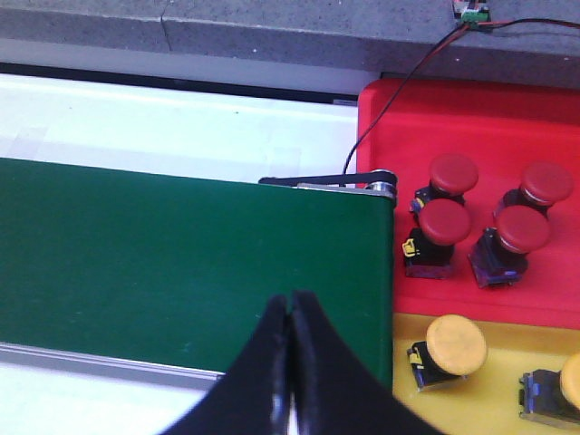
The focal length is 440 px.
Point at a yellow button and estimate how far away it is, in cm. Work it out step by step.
Pixel: (456, 342)
Edge pixels: (434, 361), (477, 328)
Apparent size = √((477 − 434)² + (361 − 328)²) = 54 px
True size ≈ 3.6 cm
Distance from the camera = focal length × true size ÷ apparent size = 440 × 3.6 ÷ 54 = 29.3 cm
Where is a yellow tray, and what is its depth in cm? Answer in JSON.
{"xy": [480, 405], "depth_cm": 33.7}
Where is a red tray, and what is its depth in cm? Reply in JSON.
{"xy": [506, 126], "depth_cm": 47.6}
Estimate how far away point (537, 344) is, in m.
0.348
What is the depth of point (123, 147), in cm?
47.6
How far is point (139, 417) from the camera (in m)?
0.338
